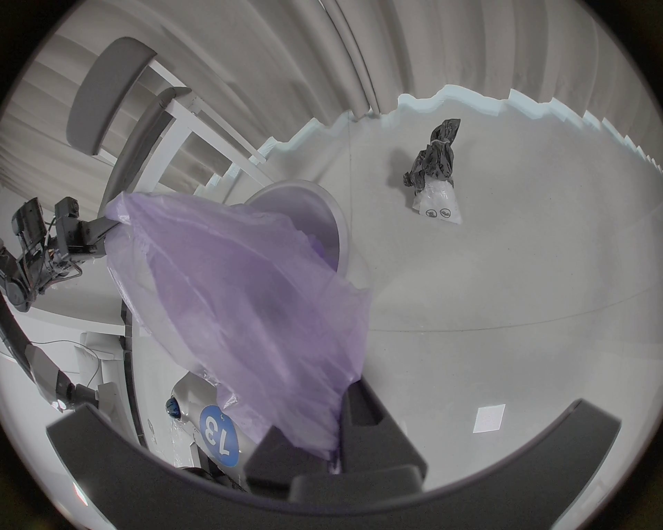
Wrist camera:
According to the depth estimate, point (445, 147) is 9.3 in from the camera.
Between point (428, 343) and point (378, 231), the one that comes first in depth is point (428, 343).
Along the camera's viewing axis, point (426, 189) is 12.3 in out.
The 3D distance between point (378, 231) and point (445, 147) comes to 9.0 in.
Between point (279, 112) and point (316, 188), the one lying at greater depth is point (279, 112).
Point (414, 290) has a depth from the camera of 13.6 in.
